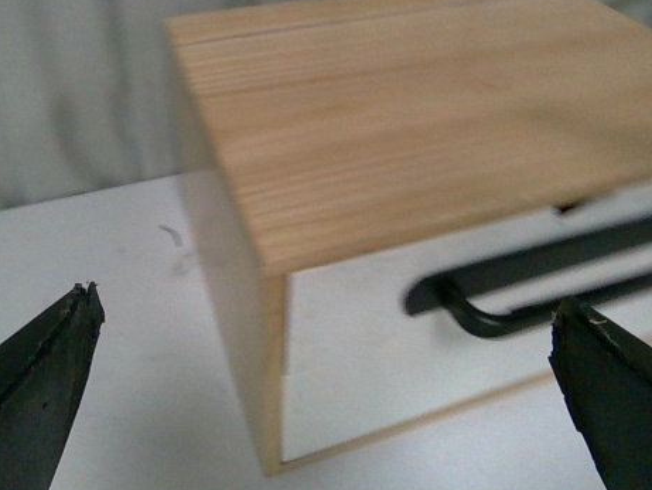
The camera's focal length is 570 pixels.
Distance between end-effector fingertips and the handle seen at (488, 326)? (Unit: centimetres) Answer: 20.6 cm
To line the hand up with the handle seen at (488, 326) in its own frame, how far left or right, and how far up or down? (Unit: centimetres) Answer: right by 9.9 cm, down by 13.2 cm
